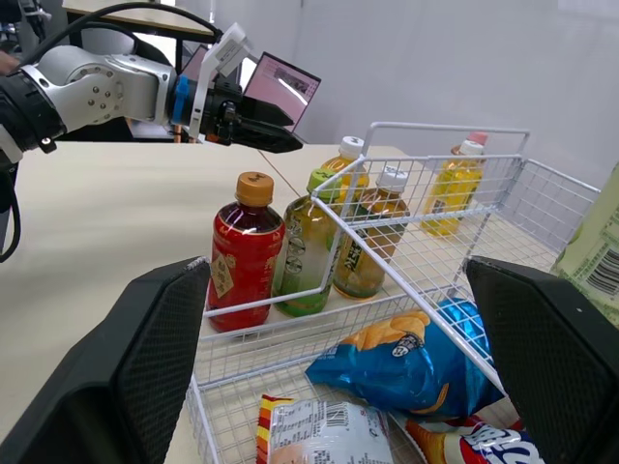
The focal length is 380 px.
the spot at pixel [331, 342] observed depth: 38.5 centimetres
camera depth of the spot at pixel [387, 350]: 28.6 centimetres
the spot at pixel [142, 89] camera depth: 35.0 centimetres
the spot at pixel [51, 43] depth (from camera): 32.6 centimetres
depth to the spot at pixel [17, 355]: 31.6 centimetres
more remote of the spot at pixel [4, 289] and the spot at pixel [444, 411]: The spot at pixel [4, 289]
